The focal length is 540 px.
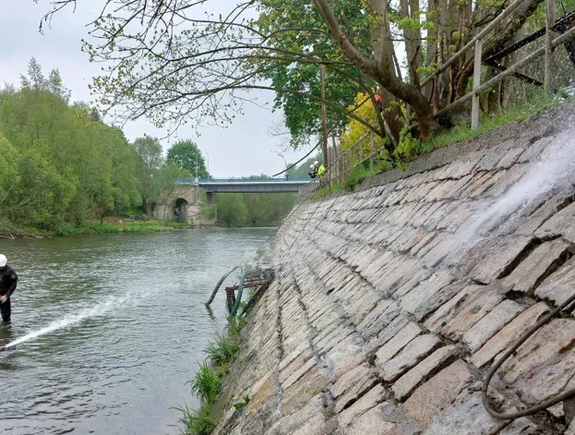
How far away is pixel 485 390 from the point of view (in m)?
2.18

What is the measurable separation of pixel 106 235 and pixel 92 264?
32.5 metres

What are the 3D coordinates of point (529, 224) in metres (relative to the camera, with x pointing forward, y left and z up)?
(3.56, -1.62, -0.05)

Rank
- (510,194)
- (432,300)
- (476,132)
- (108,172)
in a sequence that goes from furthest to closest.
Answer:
(108,172) > (476,132) > (510,194) > (432,300)

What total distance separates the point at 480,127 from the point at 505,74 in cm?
76

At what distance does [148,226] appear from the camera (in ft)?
251

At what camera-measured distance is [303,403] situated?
145 inches

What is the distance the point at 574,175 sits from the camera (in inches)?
143

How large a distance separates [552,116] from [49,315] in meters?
14.5

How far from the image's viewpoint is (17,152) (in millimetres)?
52750

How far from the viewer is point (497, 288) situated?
3.12 m

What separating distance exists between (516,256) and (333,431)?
154 cm

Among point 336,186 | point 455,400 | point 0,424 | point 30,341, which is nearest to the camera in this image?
point 455,400

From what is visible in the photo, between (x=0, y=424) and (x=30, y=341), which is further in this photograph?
(x=30, y=341)

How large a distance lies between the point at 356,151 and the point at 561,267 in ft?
49.4

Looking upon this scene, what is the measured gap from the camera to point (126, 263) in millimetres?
29879

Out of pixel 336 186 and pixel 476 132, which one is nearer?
pixel 476 132

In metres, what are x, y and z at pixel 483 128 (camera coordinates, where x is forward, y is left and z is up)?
(6.48, -2.36, 1.06)

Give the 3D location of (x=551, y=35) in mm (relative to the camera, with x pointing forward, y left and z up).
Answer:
(5782, -2817, 1930)

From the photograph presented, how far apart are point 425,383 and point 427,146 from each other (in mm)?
6483

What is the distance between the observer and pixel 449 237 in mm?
4641

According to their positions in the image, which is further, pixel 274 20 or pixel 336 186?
pixel 336 186

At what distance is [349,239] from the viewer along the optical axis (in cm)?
850
